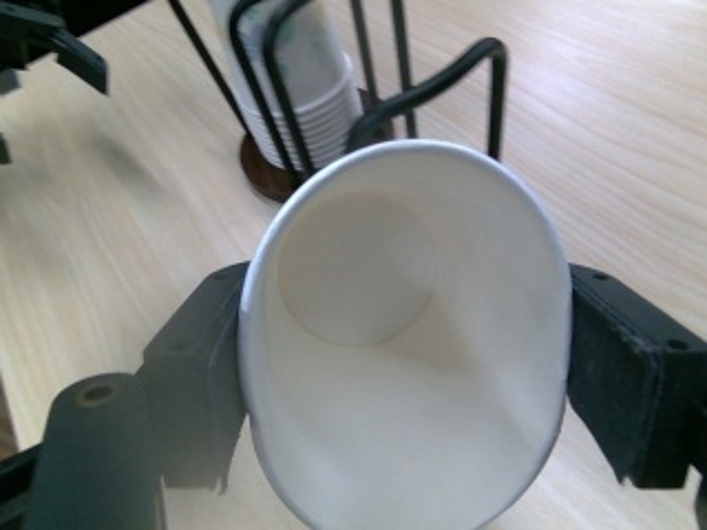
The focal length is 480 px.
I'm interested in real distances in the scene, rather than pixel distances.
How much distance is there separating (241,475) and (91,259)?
18.5 cm

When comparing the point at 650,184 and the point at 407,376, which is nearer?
the point at 407,376

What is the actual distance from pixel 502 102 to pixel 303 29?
0.381 feet

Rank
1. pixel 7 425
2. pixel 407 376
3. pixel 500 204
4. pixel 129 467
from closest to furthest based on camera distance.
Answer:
1. pixel 129 467
2. pixel 500 204
3. pixel 407 376
4. pixel 7 425

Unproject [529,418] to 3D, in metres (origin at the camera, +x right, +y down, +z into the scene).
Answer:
(0.033, 0.029, 0.090)

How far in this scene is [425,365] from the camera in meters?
0.134

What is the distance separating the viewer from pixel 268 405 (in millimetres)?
87

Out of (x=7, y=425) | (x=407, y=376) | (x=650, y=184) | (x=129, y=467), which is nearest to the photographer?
(x=129, y=467)

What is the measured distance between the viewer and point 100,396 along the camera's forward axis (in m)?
0.066

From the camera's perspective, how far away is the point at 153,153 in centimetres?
36.9

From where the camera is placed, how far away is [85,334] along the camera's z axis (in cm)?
28.3

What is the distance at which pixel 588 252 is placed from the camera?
24.7 centimetres

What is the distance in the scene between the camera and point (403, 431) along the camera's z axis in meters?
0.105

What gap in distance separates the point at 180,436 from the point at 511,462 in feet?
0.191

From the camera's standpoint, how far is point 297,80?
0.257 metres

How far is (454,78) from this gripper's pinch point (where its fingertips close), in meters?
0.077

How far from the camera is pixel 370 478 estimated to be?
91 millimetres

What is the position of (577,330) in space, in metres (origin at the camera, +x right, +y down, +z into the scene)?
(0.040, 0.012, 0.085)

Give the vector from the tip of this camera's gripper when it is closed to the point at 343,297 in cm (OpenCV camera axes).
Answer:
(-1.4, 0.4, 4.9)

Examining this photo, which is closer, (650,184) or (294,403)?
(294,403)

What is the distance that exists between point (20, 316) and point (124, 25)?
13.79 inches

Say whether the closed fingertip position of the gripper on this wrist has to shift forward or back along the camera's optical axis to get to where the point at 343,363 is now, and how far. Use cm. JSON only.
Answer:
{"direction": "forward", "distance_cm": 3.4}

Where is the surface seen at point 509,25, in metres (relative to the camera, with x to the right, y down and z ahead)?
(0.122, -0.188, 0.372)

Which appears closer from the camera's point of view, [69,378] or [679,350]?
[679,350]

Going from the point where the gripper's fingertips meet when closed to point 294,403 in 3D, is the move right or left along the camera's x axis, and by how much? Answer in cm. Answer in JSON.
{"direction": "left", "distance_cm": 2.3}

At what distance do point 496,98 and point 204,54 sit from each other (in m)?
0.185

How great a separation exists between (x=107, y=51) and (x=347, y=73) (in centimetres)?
32.8
